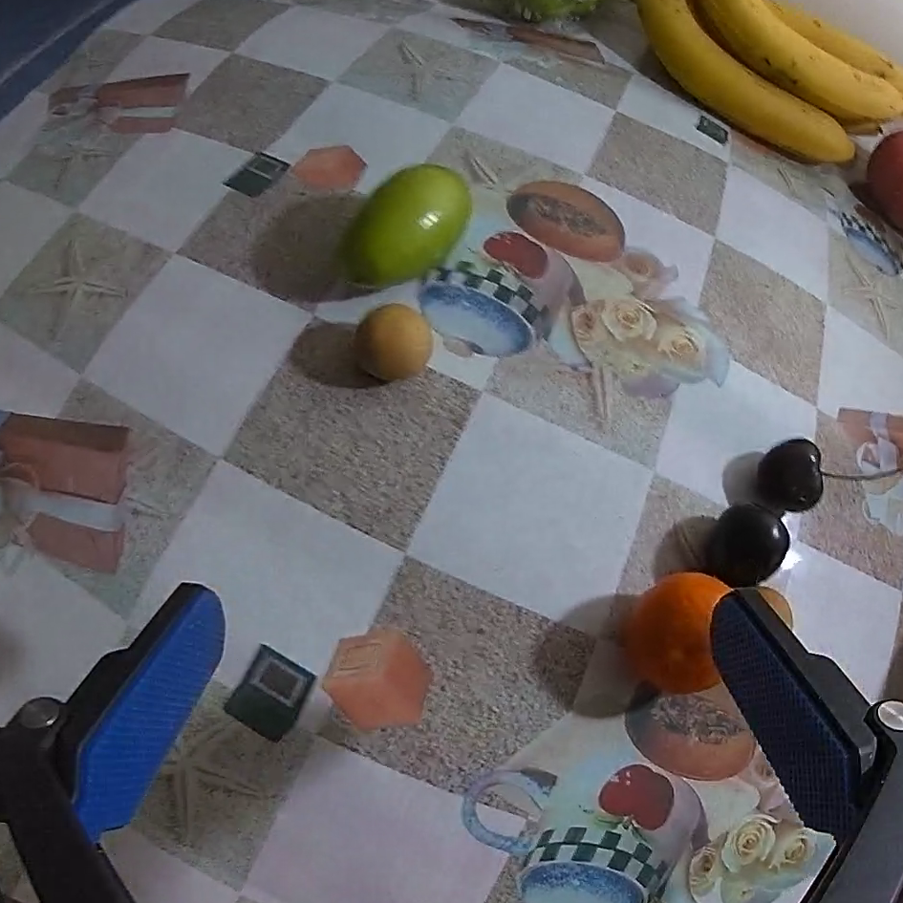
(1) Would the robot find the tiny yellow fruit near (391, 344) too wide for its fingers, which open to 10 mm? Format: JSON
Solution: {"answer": true}
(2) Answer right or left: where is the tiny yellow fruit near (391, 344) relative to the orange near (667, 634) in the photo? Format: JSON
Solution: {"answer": "left"}
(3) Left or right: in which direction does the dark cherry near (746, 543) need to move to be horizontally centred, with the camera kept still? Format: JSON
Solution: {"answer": "left"}
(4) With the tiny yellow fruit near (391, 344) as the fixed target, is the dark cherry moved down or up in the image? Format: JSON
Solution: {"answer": "up"}
